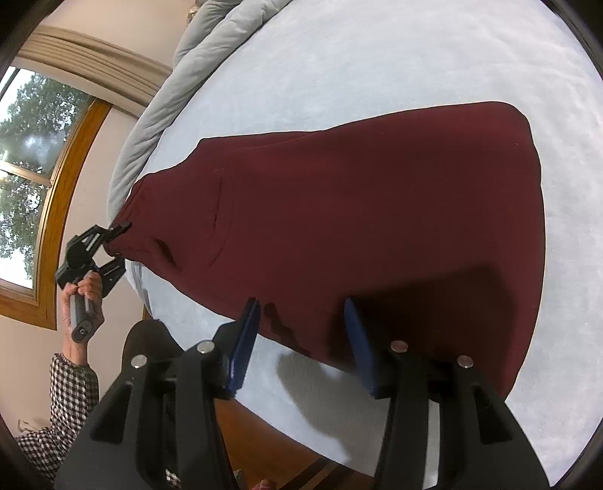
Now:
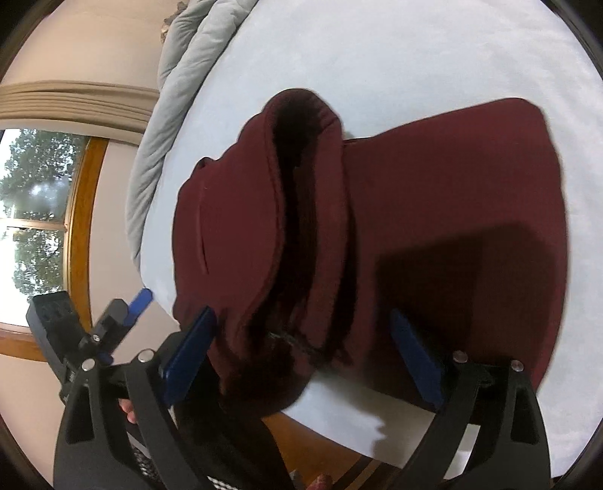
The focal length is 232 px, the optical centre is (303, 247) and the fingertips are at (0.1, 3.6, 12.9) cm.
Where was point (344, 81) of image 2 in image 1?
[357, 83]
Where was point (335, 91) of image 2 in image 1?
[346, 90]
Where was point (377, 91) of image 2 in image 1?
[389, 97]
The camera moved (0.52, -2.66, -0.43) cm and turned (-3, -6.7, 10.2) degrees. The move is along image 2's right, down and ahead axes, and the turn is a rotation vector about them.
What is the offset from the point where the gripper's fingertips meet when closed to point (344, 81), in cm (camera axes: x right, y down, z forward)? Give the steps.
Same point in image 1: (357, 83)
Lens distortion: too large to triangulate
Depth by eye ≈ 18.2 cm
Right of the camera ≈ 4.0 cm
Down from the camera ≈ -16.4 cm
Offset = (right, down, depth) - fingertips = (4.0, -16.4, 18.2) - (0.1, 3.6, 12.9) = (3.9, -20.0, 5.3) cm
Between the fingers? no
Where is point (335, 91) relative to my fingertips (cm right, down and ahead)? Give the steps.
Same point in image 1: (346, 90)
Lens distortion: too large to triangulate
Depth by eye ≈ 19.0 cm
Right of the camera ≈ 3.2 cm
Down from the camera ≈ -15.5 cm
Offset = (right, down, depth) - fingertips = (3.2, -15.5, 19.0) - (0.1, 3.6, 12.9) = (3.1, -19.1, 6.1) cm
Between the fingers? no
